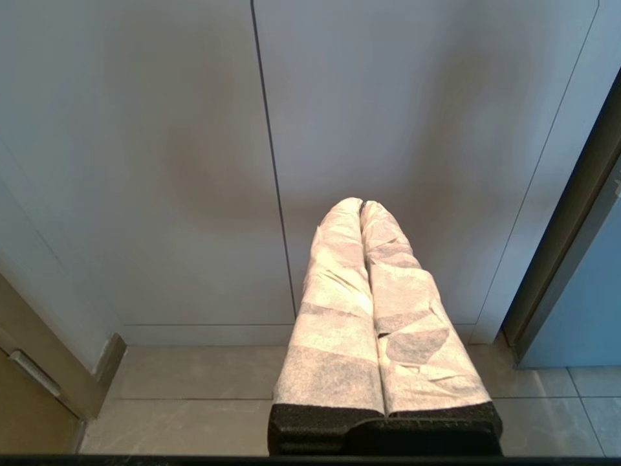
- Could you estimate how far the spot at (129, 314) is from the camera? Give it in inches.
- 40.9 in
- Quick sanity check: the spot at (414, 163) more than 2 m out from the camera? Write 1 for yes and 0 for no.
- 0
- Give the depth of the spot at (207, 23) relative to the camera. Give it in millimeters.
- 568 mm
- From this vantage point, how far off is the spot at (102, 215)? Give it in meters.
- 0.808 m
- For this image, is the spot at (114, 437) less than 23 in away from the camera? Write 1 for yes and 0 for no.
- 0
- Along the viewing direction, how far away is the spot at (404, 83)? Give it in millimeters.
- 623 mm
